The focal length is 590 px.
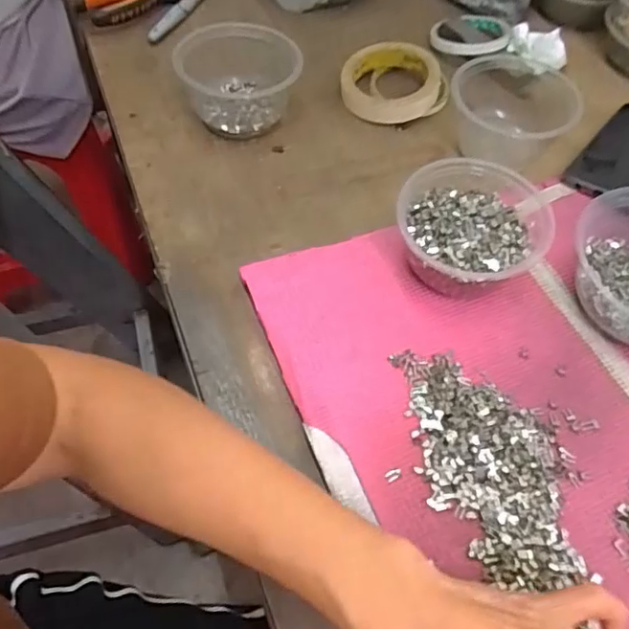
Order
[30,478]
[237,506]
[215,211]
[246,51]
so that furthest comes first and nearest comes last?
[246,51] > [215,211] > [30,478] > [237,506]

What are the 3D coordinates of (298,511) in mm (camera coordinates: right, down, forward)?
(-8, 97, 289)

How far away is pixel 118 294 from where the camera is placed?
3.228 ft

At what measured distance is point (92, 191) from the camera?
1.25 m

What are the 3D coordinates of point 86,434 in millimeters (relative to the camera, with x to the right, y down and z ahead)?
(-119, 62, 308)

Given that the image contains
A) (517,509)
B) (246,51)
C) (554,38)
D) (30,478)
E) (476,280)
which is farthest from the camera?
(554,38)

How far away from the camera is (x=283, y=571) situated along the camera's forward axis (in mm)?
280

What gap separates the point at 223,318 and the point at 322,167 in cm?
17.9

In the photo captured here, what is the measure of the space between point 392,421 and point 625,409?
16.6 cm

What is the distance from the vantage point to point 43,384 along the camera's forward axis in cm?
28.9

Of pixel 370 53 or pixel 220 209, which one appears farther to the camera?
pixel 370 53

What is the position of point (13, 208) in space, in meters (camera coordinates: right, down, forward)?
(-0.385, -0.136, 0.751)

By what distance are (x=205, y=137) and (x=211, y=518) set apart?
15.08 inches

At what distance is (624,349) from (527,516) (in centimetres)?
15.8

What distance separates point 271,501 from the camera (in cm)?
29.0

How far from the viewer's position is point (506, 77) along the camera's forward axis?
1.956ft

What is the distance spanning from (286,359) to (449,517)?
152mm

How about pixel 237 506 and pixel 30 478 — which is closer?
pixel 237 506

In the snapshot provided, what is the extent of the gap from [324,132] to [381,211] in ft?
0.38

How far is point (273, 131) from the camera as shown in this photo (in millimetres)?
561

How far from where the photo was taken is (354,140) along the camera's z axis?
56.7cm

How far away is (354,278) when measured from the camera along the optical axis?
464mm

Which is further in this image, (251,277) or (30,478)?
(251,277)
